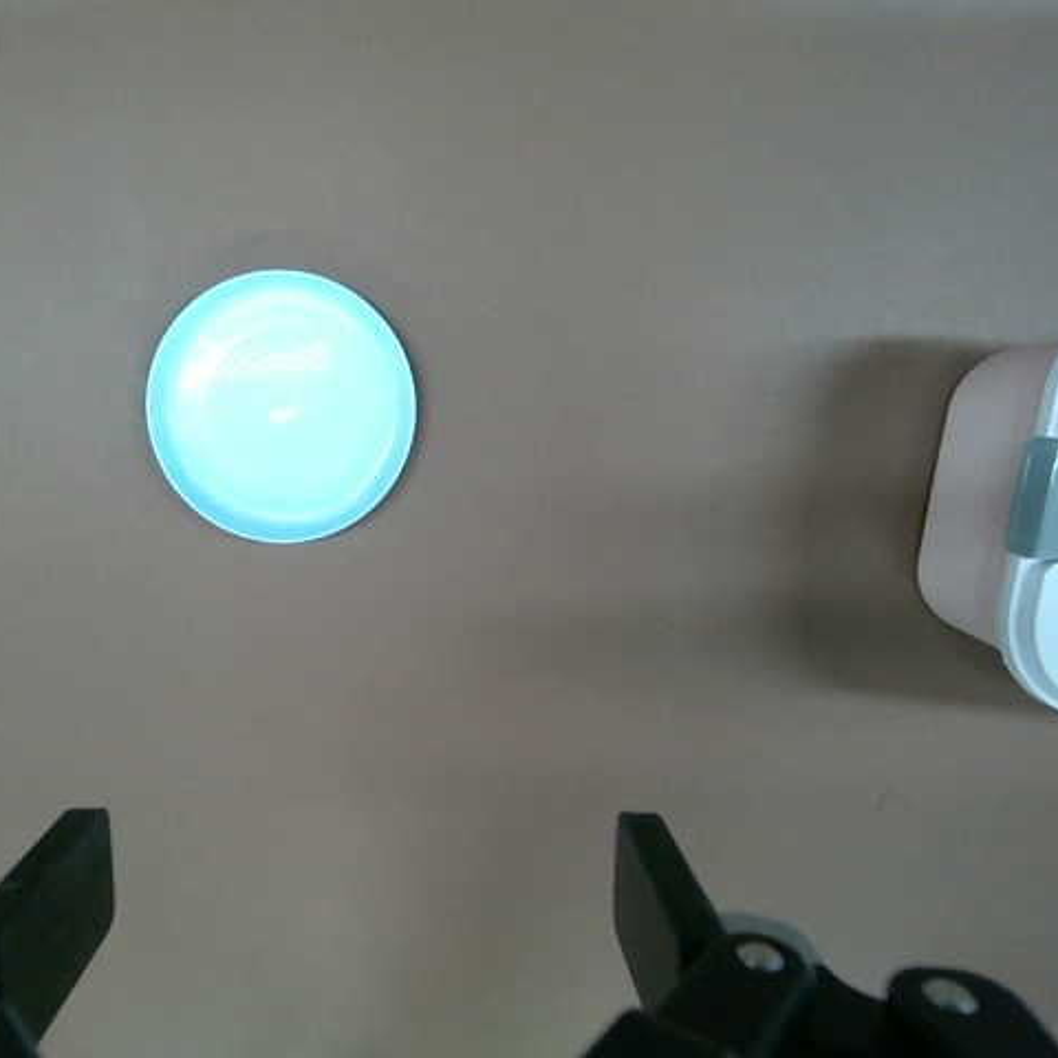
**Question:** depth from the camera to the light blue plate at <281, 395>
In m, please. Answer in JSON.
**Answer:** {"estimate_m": 0.597}

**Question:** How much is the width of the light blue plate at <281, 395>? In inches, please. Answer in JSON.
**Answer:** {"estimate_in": 7.3}

